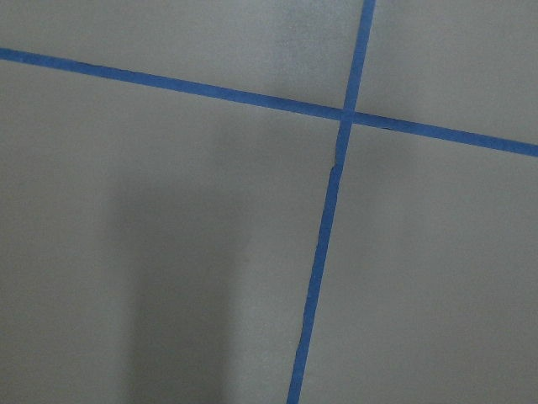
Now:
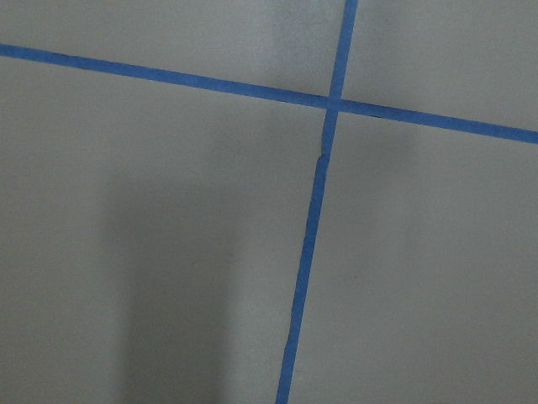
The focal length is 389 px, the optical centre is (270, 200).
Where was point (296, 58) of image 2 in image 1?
[312, 71]
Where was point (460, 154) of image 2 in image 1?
[468, 166]
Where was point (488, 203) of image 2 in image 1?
[495, 214]
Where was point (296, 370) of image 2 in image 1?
[306, 373]
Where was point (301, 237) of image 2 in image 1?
[313, 244]
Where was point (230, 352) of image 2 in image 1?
[243, 353]
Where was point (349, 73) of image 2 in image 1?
[363, 87]
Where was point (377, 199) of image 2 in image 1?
[387, 209]
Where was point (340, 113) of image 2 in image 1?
[353, 125]
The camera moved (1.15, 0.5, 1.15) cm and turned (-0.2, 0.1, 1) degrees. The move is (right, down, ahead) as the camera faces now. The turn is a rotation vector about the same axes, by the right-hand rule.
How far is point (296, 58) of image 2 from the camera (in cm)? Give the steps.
Match in image 1: (312, 71)
Lens distortion: small
Corrected for the turn = (312, 71) rotated by (0.2, -0.1, -1) degrees = (309, 69)
Parallax in x = 309 − 296 = 13 px
Pixels from centre = 309 − 270 = 39 px
Depth = (focal length × move right − pixels from centre × move ahead) / parallax = (389 × 1.15 − 39 × 1.15) / 13 = (447.35 − 44.85) / 13 = 402.5 / 13 = 31.0 cm
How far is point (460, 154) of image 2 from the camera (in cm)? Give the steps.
Match in image 1: (468, 166)
Lens distortion: small
Corrected for the turn = (468, 166) rotated by (0.2, -0.1, -1) degrees = (467, 161)
Parallax in x = 467 − 460 = 7 px, too small to triangulate
Estimated depth ≈ 31.6 cm
